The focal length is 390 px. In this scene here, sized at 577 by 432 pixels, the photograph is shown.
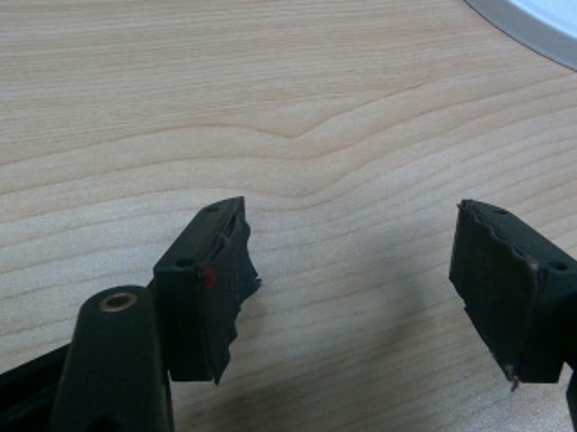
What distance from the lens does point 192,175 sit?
13.4 cm

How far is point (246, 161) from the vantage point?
0.451 ft

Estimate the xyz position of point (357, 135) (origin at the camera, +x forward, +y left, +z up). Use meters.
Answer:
(0.143, -0.026, 0.030)

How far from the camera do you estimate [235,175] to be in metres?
0.134

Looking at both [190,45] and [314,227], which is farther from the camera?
[190,45]

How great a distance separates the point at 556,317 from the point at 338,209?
0.073m

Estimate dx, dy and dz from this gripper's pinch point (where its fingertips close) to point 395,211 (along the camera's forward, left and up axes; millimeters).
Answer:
(16, -18, 9)

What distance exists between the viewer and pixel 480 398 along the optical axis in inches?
4.03

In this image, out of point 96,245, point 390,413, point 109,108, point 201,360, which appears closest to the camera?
point 201,360

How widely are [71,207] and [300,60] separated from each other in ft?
0.333

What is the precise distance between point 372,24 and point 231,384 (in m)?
0.157

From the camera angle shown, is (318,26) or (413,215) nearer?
(413,215)

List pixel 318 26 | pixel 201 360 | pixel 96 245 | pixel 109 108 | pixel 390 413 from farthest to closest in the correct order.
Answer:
1. pixel 318 26
2. pixel 109 108
3. pixel 96 245
4. pixel 390 413
5. pixel 201 360

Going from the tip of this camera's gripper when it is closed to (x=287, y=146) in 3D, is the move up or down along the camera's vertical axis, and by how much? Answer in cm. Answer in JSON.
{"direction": "up", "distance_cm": 3.2}

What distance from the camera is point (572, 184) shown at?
0.444 feet

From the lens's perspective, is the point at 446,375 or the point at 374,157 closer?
the point at 446,375

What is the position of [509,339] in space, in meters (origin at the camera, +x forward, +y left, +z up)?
(0.074, -0.044, -0.024)

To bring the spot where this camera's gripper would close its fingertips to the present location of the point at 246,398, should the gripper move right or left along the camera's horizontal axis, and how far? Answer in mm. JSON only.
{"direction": "left", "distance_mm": 29}

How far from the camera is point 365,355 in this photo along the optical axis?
10.8 centimetres

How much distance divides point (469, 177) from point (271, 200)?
71 mm

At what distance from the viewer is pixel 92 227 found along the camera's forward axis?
0.125 meters

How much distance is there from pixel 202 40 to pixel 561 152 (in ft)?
0.492

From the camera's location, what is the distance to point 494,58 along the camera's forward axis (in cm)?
16.5

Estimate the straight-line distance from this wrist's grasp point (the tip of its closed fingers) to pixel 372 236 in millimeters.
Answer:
15

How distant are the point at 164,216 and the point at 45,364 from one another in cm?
6.8

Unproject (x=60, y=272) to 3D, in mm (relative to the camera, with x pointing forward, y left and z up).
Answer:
(118, 66, -17)

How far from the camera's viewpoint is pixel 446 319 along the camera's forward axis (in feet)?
0.369
